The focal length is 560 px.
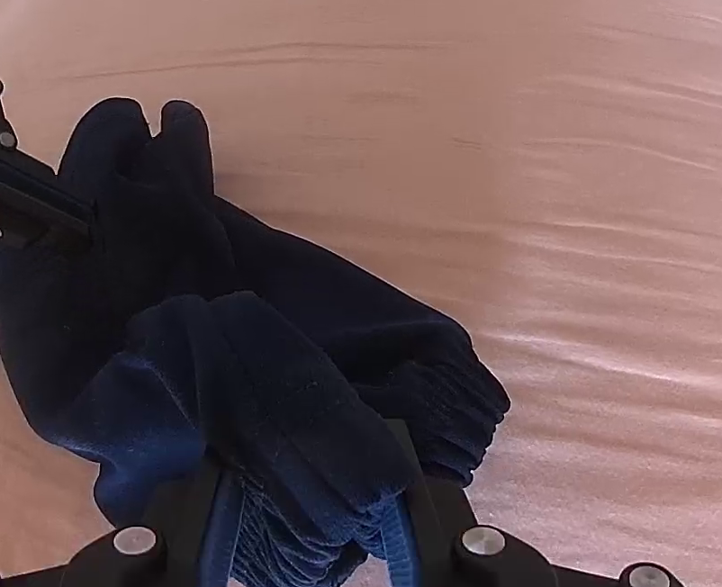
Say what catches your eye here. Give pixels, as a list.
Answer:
- garment (243, 312)

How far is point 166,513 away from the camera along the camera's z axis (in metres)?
0.085

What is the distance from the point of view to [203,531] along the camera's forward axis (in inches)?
3.20

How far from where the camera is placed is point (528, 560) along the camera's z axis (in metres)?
0.074

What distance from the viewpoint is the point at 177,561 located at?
0.242 ft
